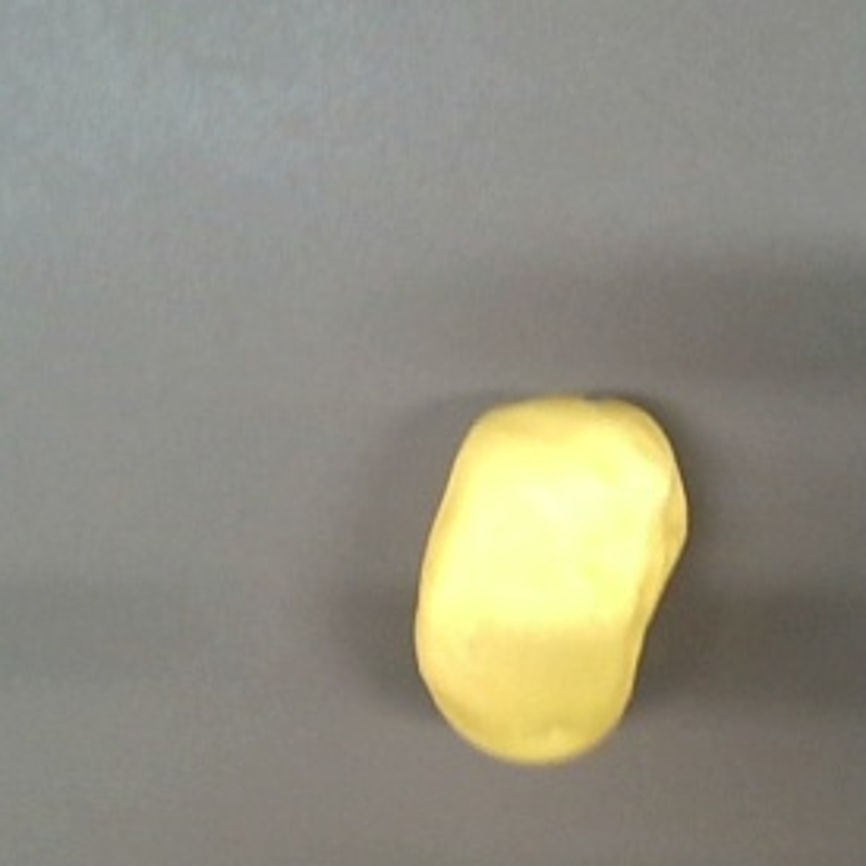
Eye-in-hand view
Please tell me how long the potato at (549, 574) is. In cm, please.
8.9 centimeters
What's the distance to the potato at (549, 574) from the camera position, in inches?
10.8 inches
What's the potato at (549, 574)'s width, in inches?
2.2 inches
